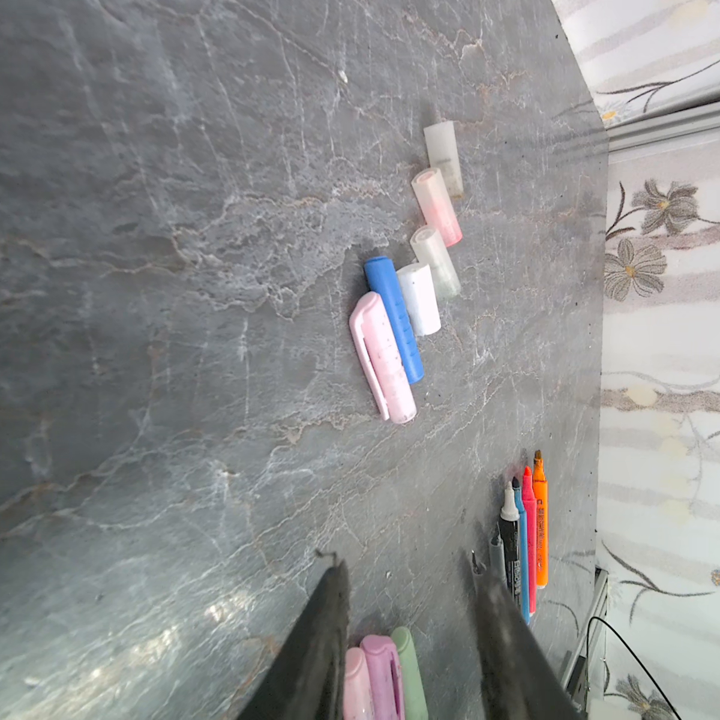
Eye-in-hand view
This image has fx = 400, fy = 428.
how far do I still have to push forward to be even with the white cap seen at (415, 278)
Measure in centimeters.
=> 12.0 centimeters forward.
Where is the pale pink cap seen at (431, 193) left-right relative to the gripper fingers, and how far, in centimeters?
=> Roughly 1.0 centimeters to the right for the pale pink cap seen at (431, 193).
distance from camera to the pale pink cap seen at (431, 193), in centimeters?
=> The camera is 19.9 centimeters from the pale pink cap seen at (431, 193).
Does the robot need to move its hand up or down, as its camera sees things, to point at the pale green stubby pen cap seen at (403, 638)?
=> Go down.
